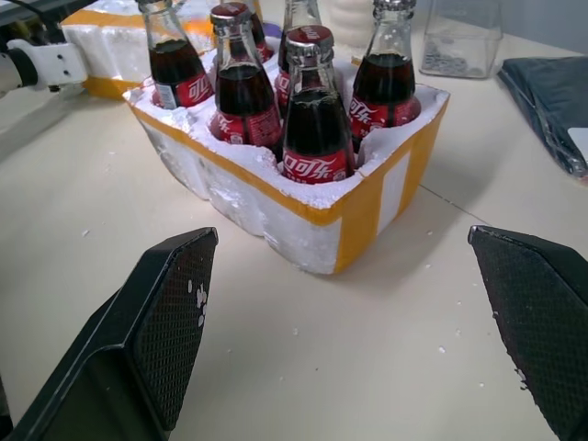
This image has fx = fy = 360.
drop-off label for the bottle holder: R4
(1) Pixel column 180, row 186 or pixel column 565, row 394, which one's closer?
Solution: pixel column 565, row 394
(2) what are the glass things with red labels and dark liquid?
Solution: They're glass bottles of cola.
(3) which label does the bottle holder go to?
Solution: The bottle holder goes to R4.
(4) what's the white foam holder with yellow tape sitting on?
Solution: It's sitting on the light-coloured tabletop.
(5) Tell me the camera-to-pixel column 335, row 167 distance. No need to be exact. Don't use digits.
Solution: twenty-five centimetres
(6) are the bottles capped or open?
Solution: capped
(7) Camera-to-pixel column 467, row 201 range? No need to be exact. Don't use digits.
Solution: thirty-six centimetres
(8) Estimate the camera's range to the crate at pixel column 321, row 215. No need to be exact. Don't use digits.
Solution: twenty-three centimetres
